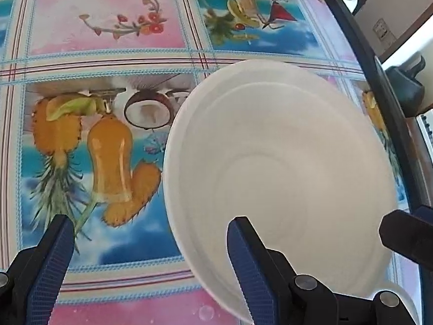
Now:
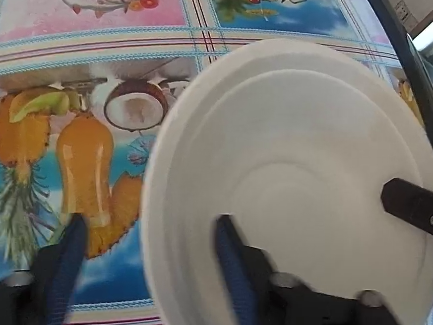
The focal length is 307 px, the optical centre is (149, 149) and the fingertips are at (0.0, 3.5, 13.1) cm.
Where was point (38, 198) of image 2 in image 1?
[73, 179]
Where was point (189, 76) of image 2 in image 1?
[189, 88]
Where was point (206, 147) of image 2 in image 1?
[205, 138]
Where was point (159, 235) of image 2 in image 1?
[174, 209]
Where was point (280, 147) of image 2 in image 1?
[259, 142]
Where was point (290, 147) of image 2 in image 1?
[267, 142]
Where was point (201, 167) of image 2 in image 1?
[201, 152]
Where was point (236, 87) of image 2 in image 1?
[224, 94]
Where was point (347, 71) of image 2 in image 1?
[316, 87]
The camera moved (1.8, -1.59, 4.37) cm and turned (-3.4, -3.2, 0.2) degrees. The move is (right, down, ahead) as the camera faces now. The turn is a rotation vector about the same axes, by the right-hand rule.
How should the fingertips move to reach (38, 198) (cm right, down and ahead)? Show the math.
Match in image 1: (73, 179)
Lens distortion: too large to triangulate
Estimated depth ≈ 13.9 cm
Right of the camera ≈ -5.3 cm
Down from the camera ≈ 2.4 cm
Offset = (right, down, depth) - fingertips = (-5.3, 2.4, 13.9) - (0.0, 3.5, 13.1) = (-5.3, -1.1, 0.8) cm
If I closed now, would that point be between the fingertips? no
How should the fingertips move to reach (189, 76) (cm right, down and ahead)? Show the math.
Match in image 1: (189, 88)
Lens distortion: small
Corrected for the turn = (189, 88) rotated by (3.4, 3.2, -0.2) degrees = (207, 68)
Shift in x = 207 - 189 = 18 px
Pixels from centre = 207 - 149 = 58 px
Depth = (focal length · move right - pixels from centre · move ahead) / shift = (307 · 1.8 - 58 · 4.37) / 18 = (552.6 - 253.46) / 18 = 299.14 / 18 = 16.6 cm
Right of the camera = (x - centre x) · depth / focal length = (189 - 149) · 16.6 / 307 = 2.2 cm
Down from the camera = (y - centre y) · depth / focal length = (76 - 149) · 16.6 / 307 = -3.9 cm
Offset = (right, down, depth) - fingertips = (2.2, -3.9, 16.6) - (0.0, 3.5, 13.1) = (2.2, -7.4, 3.5) cm
If I closed now, would that point be between the fingertips? no
